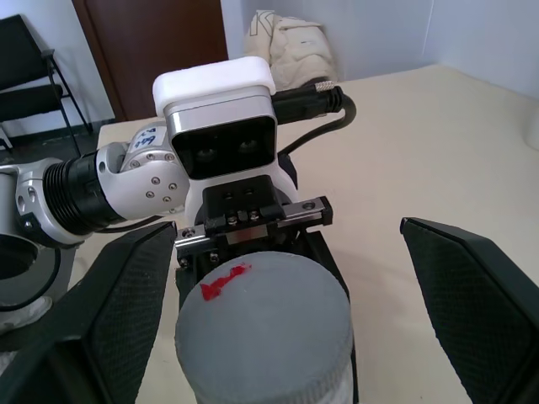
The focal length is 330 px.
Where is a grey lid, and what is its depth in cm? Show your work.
Location: (270, 340)
Edges: (176, 327), (351, 327)
Apparent span = 351 - 176 = 175 px
True span ≈ 4.4 cm
Depth = focal length × true span / apparent span = 330 × 4.4 / 175 = 8.3 cm
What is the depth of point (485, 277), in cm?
6.5
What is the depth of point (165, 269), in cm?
9.6
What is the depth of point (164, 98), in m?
0.121
